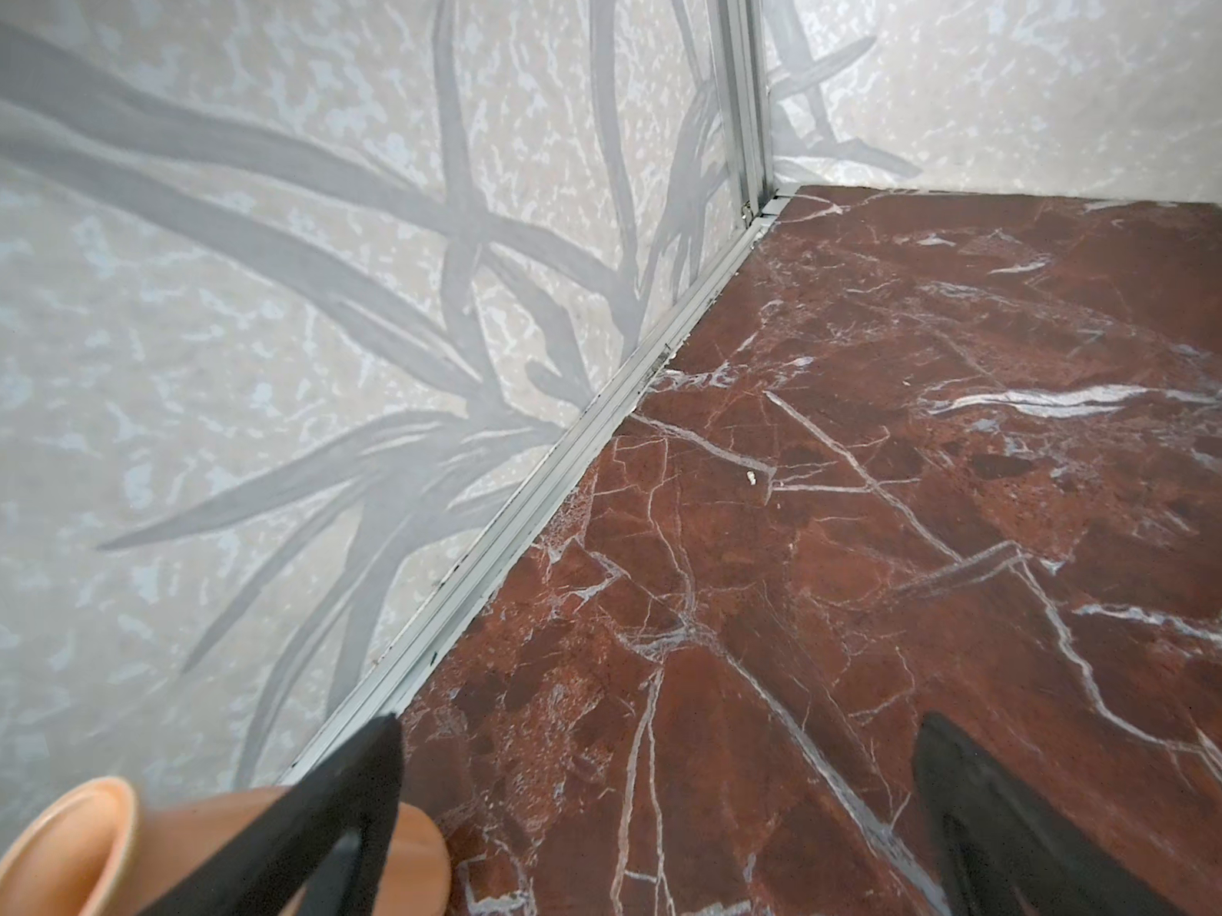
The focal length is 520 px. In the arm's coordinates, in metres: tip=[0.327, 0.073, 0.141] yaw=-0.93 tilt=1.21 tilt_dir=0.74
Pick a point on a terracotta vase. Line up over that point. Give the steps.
Terracotta vase: at (65, 847)
Going straight down, the gripper lands at: (739, 854)
Error right in the picture ≈ -0.150 m
Error up in the picture ≈ -0.007 m
Picture right, in the arm's axes = (cos(yaw), sin(yaw)) = (cos(-0.93), sin(-0.93)) = (0.598, -0.802)
Picture up, in the arm's axes = (-sin(yaw), cos(yaw)) = (0.802, 0.598)
Move = error right · picture right + error up · picture up = -0.150 · (0.598, -0.802) + (-0.007) · (0.802, 0.598) = (-0.095, 0.116) m
Goal = tip + move = (0.327, 0.073) + (-0.095, 0.116) = (0.232, 0.189) m
Length of the move = √((-0.095)² + 0.116²) = 0.150 m
Lined up already (within 0.02 m)? 0.150 ≥ 0.02, so no
